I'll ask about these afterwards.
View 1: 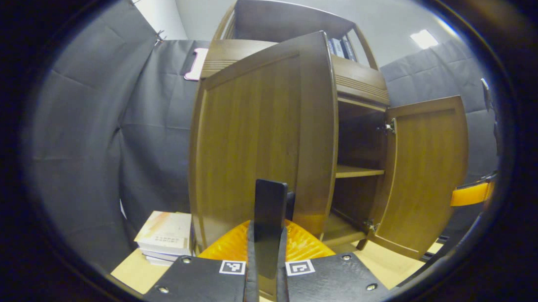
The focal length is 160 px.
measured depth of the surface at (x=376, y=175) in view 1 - 485mm
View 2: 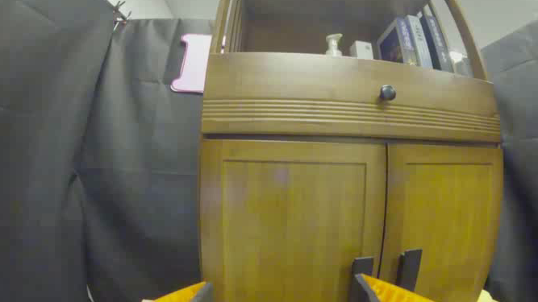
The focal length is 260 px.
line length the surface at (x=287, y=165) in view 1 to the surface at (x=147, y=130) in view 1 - 928mm
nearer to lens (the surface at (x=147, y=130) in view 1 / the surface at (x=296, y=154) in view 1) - the surface at (x=296, y=154) in view 1
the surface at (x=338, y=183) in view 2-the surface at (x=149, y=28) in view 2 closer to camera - the surface at (x=338, y=183) in view 2
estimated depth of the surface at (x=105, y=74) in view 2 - 660mm
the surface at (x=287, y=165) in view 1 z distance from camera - 163mm
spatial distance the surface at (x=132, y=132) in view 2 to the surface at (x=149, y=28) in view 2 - 392mm
